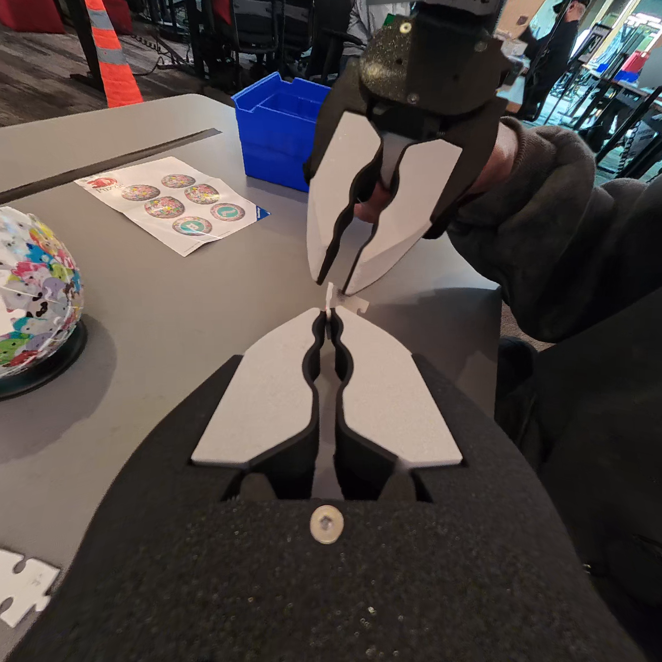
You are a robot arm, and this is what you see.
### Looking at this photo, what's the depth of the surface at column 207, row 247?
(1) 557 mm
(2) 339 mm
2

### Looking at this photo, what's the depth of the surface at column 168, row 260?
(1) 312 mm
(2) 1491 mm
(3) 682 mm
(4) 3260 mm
1

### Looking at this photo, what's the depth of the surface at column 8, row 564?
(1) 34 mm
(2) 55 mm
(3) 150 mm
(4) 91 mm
3

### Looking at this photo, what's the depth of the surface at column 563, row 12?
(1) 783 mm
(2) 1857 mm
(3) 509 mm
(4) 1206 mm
2

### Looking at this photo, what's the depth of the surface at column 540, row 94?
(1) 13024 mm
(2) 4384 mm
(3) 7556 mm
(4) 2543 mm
4

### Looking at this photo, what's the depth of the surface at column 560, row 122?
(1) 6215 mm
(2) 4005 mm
2

